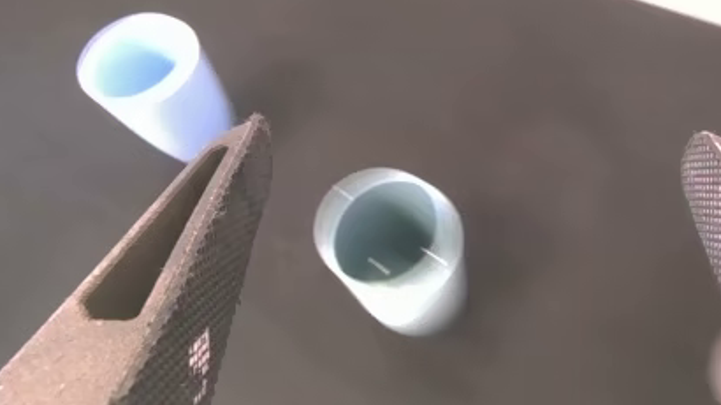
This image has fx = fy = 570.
Q: Point (524, 83) farther than point (115, 101) by?
[A] 0.041m
[B] 0.062m
[C] 0.093m
[D] 0.027m
A: [B]
Q: What's the distance to point (408, 64) from the camera position?
[A] 0.490m
[B] 0.853m
A: [A]
Q: Is it the case that point (97, 69) is closer to the camera than point (220, 37)?
[A] No
[B] Yes
A: [B]
